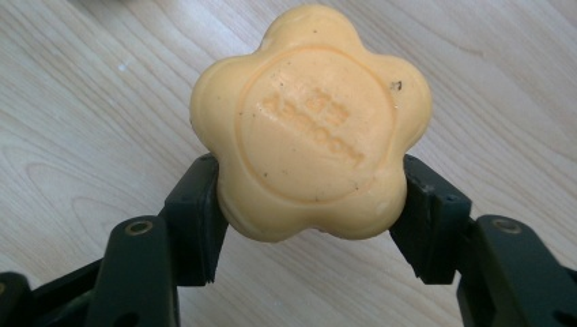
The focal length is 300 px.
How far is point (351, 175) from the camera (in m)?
0.068
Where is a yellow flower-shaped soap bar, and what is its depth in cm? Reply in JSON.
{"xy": [310, 108], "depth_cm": 6.4}
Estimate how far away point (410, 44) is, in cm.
17.2
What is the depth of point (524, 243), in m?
0.061
